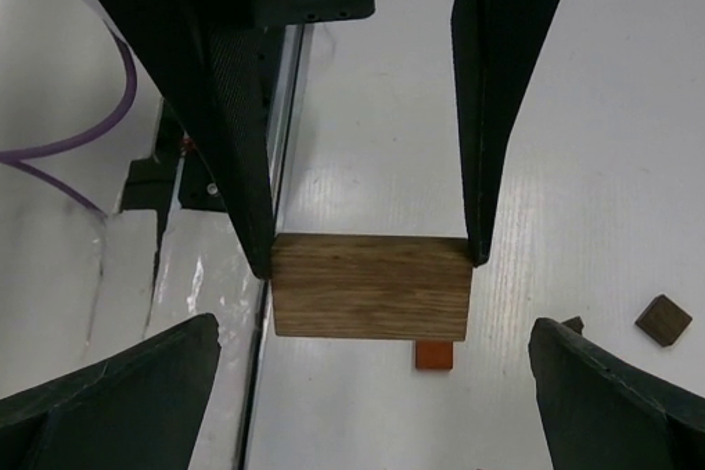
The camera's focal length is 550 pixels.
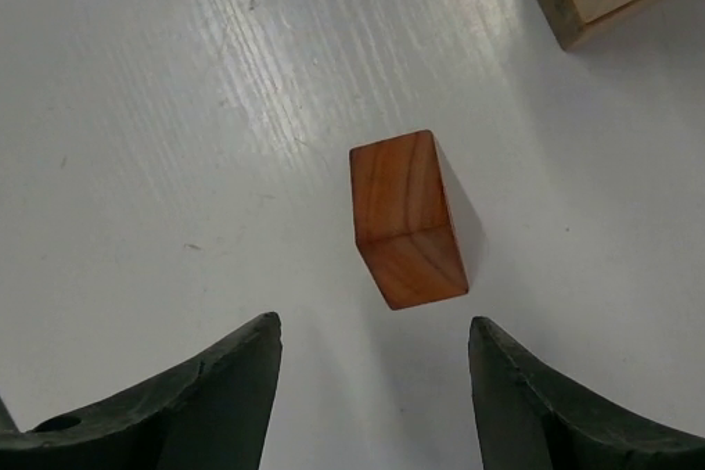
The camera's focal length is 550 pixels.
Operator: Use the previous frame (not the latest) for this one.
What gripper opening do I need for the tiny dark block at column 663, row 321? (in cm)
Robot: 3.2
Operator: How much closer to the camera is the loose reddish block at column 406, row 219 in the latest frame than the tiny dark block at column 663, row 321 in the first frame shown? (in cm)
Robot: 26.5
